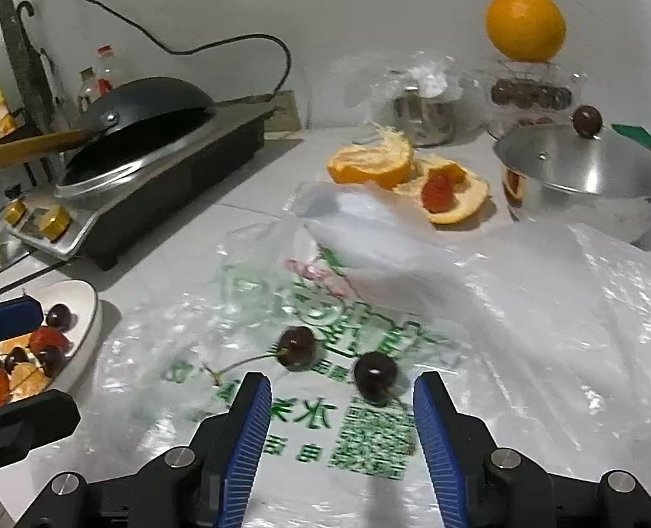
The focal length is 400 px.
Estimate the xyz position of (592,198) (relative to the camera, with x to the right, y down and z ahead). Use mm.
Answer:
(194, -49, 243)

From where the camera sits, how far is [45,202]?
476 millimetres

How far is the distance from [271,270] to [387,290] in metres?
0.083

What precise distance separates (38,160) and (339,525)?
4.493 ft

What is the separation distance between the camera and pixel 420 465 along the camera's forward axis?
18.4cm

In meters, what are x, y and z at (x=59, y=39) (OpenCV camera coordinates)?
(-0.760, -0.642, 0.820)

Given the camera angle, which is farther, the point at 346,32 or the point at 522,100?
the point at 346,32

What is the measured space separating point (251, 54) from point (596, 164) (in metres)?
0.608

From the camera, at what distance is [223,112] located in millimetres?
567

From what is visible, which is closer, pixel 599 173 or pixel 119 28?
pixel 599 173

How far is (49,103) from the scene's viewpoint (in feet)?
3.029

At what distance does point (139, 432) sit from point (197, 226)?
281 mm

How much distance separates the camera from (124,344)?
0.948 ft

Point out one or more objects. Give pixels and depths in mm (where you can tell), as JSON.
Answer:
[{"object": "white plate", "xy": [84, 308]}, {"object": "bag", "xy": [542, 319]}, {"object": "stemmed cherry", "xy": [297, 348], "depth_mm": 246}, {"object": "wok", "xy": [139, 137], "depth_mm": 534}]

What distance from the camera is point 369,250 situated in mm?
228

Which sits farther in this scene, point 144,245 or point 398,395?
point 144,245

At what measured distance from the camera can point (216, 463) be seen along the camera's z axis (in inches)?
3.06

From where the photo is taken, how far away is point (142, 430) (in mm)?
232
